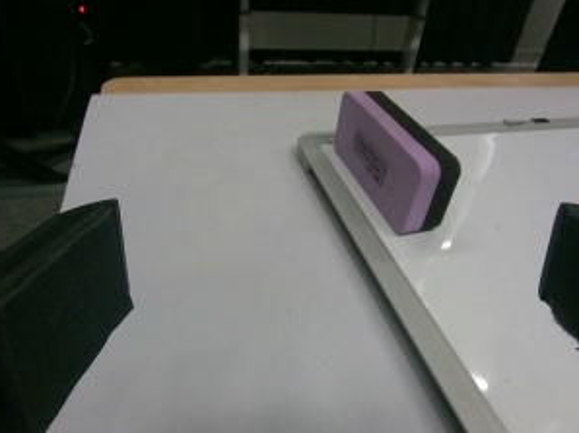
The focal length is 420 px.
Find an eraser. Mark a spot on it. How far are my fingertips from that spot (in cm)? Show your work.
Where the fingertips would meet: pixel (329, 228), depth ≈ 11.4 cm
Eraser: pixel (401, 164), depth ≈ 24.6 cm
Ahead = object depth - fingertip depth = 24.6 - 11.4 = 13.2 cm
Right of the fingertips ≈ 5.3 cm
Down from the fingertips ≈ -2.9 cm
Total distance = √(ahead² + right² + down²) = √(13.2² + 5.3² + (-2.9)²) = 14.5 cm
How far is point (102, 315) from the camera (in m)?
0.078
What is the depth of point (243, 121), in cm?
38.1
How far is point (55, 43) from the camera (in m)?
1.244
